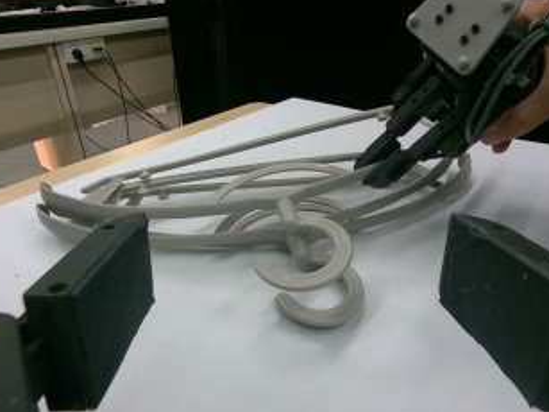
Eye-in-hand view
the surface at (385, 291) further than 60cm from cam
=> No
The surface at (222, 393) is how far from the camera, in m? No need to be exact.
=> From the viewpoint of this photo, the surface at (222, 393) is 0.21m away.
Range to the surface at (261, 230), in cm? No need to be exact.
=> Along the camera's viewing axis, the surface at (261, 230) is 31cm out.
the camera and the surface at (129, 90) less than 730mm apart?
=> No
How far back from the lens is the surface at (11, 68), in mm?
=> From the viewpoint of this photo, the surface at (11, 68) is 1356mm away.
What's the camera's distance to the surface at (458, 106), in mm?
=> The camera is separated from the surface at (458, 106) by 266mm.
